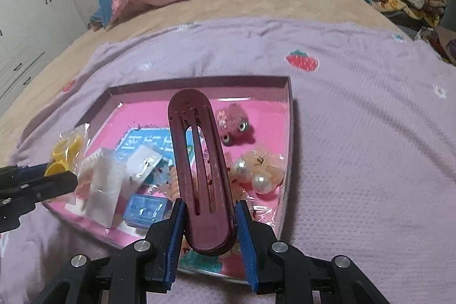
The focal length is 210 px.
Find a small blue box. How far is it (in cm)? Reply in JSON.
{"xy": [145, 208], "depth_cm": 17.8}
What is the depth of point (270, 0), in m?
0.626
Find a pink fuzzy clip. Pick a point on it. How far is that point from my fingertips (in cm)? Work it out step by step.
Where the fingertips would meet: pixel (212, 212), depth ≈ 12.9 cm
Pink fuzzy clip: pixel (235, 127), depth ≈ 22.0 cm
Forward = object depth − fingertip depth = 22.0 − 12.9 = 9.1 cm
Right of the fingertips ≈ 2.5 cm
Down from the fingertips ≈ -6.4 cm
Straight-line distance = √(forward² + right² + down²) = √(9.1² + 2.5² + (-6.4)²) = 11.4 cm
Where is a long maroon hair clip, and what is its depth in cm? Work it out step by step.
Pixel: (202, 168)
Edges: (177, 176), (225, 168)
Size in pixels = √((225 − 177)² + (176 − 168)²) = 49 px
Physical size ≈ 3.0 cm
Distance = focal length × physical size / size in pixels = 210 × 3.0 / 49 = 12.9 cm
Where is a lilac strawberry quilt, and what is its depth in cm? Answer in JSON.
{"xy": [368, 134], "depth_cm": 18.9}
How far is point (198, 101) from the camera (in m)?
0.146
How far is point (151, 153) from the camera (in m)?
0.238
